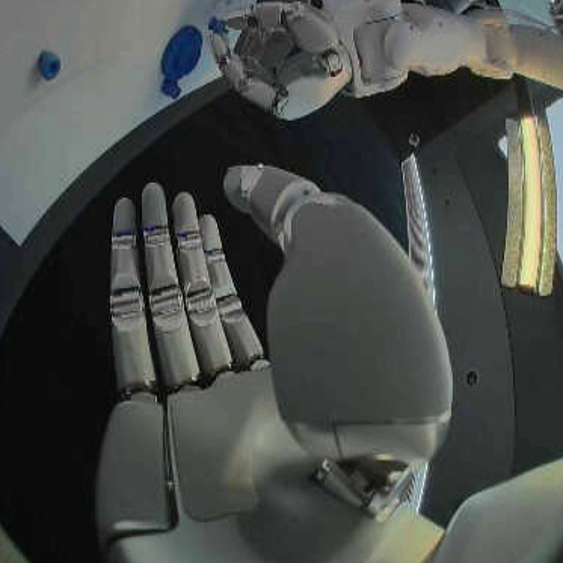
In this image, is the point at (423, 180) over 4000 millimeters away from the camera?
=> No
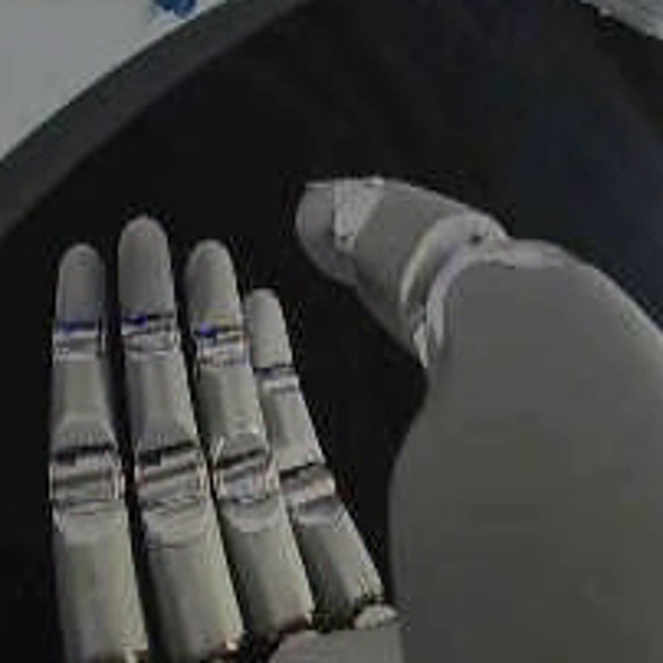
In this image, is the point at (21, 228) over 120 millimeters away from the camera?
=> Yes
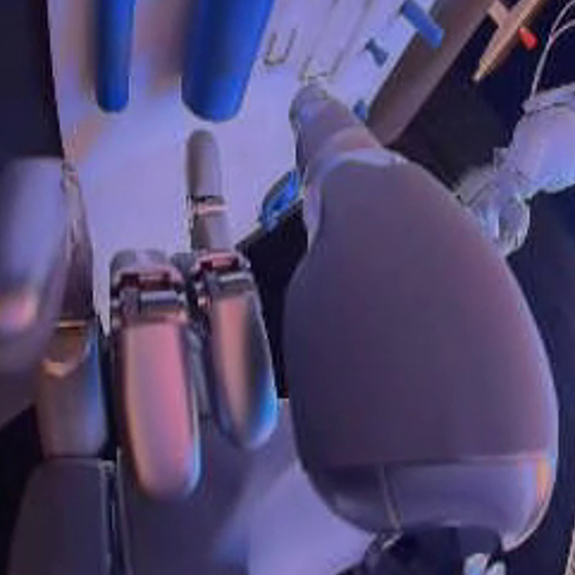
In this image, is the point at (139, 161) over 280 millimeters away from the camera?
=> No
